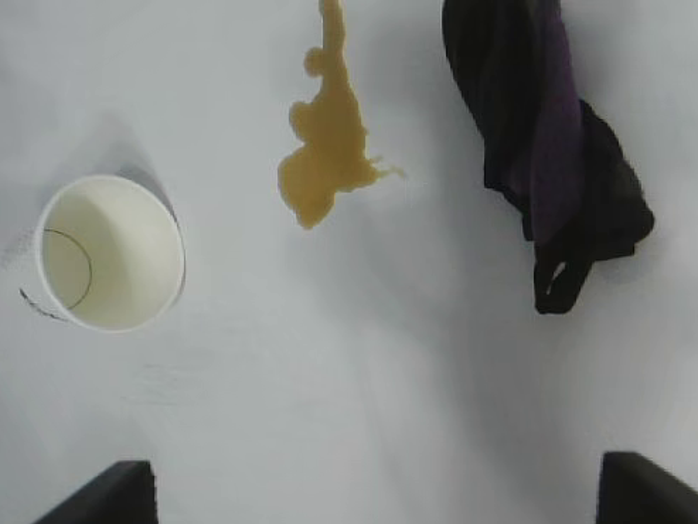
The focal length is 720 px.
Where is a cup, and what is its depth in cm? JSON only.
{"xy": [108, 251], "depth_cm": 40.6}
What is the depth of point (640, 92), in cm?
26.1
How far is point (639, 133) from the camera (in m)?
0.26
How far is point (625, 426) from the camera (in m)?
0.28
